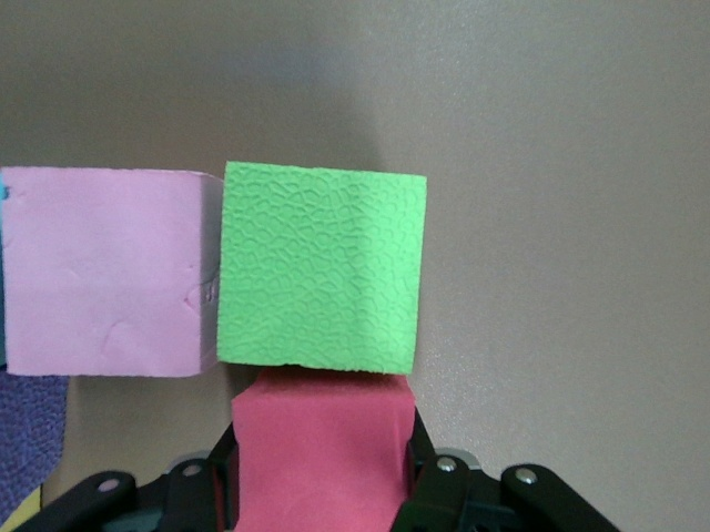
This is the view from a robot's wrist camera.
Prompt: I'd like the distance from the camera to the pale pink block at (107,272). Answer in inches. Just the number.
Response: 5.1

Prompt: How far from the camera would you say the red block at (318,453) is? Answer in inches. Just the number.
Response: 5.2

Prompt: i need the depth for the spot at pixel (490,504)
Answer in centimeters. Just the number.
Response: 10.4

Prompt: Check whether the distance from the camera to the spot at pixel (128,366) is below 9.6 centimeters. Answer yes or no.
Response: no

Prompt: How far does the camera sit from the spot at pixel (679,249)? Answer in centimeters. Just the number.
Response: 19.2

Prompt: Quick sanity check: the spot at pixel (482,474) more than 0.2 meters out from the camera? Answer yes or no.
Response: no

